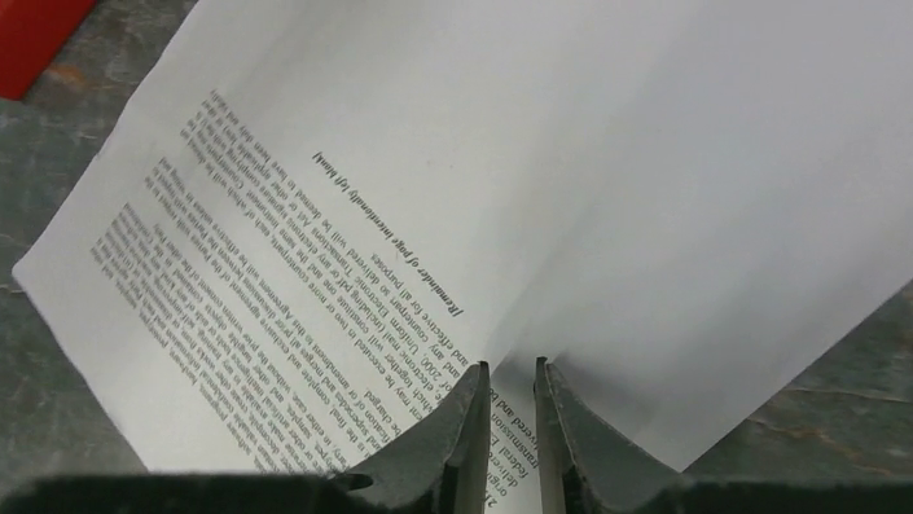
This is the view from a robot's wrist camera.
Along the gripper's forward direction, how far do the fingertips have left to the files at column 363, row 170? 57 millimeters
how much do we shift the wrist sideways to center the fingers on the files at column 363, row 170 left: 45 millimeters
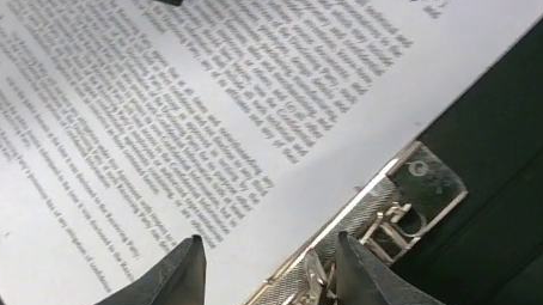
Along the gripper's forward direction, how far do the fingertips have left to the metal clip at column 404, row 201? 26 millimeters
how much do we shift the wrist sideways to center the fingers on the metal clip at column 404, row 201 right: 46 millimeters
